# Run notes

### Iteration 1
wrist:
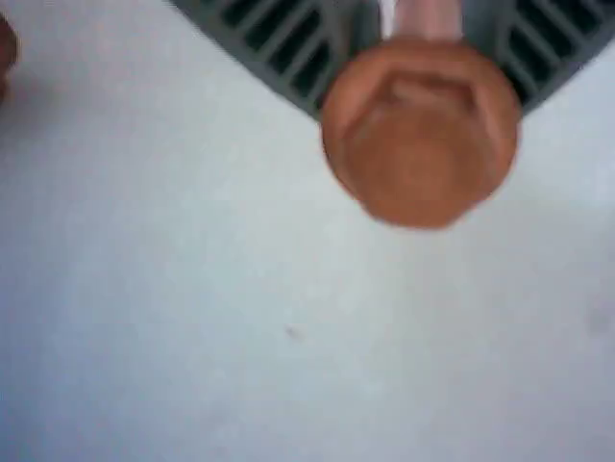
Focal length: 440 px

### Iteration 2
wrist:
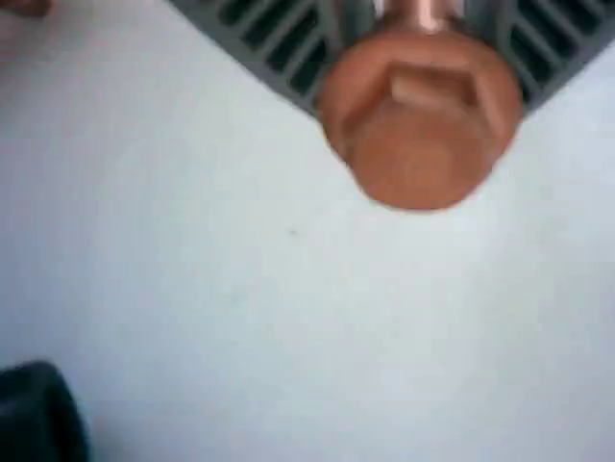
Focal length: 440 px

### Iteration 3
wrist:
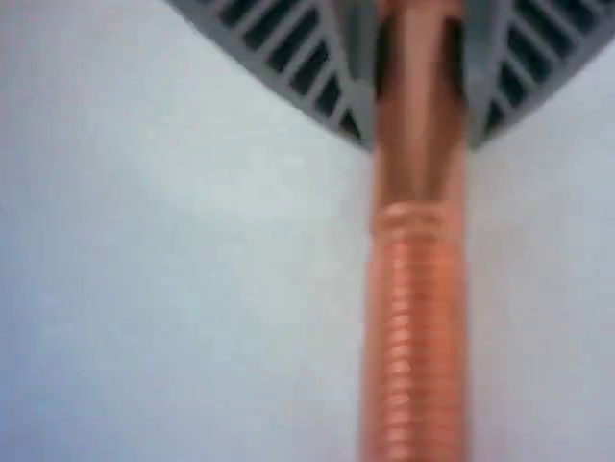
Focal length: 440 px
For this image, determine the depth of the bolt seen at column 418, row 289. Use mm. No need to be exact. I'd say 87 millimetres.
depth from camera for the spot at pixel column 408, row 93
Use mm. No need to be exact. Looks like 85 millimetres.
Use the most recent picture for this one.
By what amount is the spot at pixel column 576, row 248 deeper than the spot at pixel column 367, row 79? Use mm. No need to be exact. The spot at pixel column 576, row 248 is 44 millimetres farther back.
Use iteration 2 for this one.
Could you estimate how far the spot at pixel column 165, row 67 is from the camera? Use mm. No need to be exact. 112 millimetres or so.
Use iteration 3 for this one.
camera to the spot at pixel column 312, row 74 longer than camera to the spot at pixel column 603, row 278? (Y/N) N
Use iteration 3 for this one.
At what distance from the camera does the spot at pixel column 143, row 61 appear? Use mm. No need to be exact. I'd estimate 90 millimetres.
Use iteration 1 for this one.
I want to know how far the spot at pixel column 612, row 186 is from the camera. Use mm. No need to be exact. 123 millimetres, roughly.
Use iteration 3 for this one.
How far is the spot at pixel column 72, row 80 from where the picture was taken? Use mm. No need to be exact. The depth is 92 millimetres.
